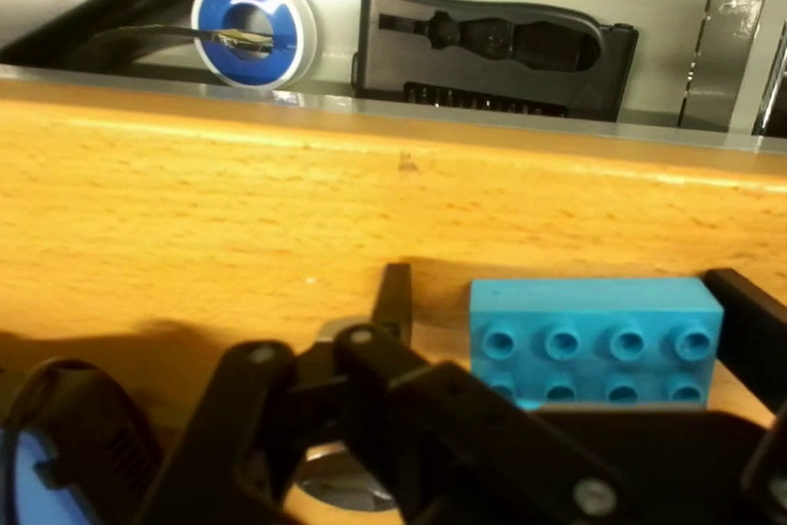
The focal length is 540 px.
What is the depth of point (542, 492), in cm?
6.9
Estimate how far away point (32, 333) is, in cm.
18.6
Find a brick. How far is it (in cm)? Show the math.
Location: (596, 332)
Opposite edges: (470, 344), (718, 342)
Span in pixels = √((718 − 470)² + (344 − 342)²) = 248 px
Real span ≈ 6.4 cm
Distance = focal length × real span ÷ span in pixels = 540 × 6.4 ÷ 248 = 13.9 cm
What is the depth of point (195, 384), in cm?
18.8
